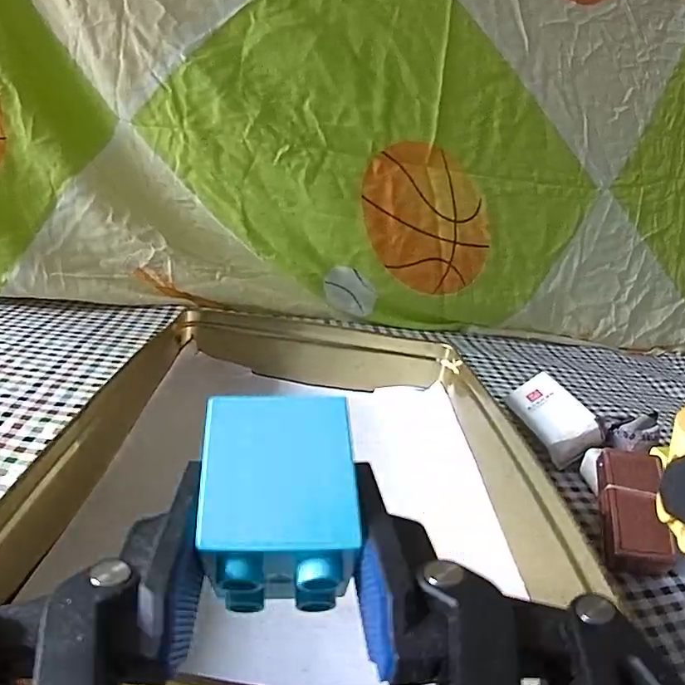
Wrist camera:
Q1. Tell me the width of the blue building block seen at x=280, y=510 in the real world. Answer in cm. Digits only.
A1. 3.0

Q2. What depth would a depth sensor at the camera report for the blue building block seen at x=280, y=510, in cm? Digits only.
A2. 9.2

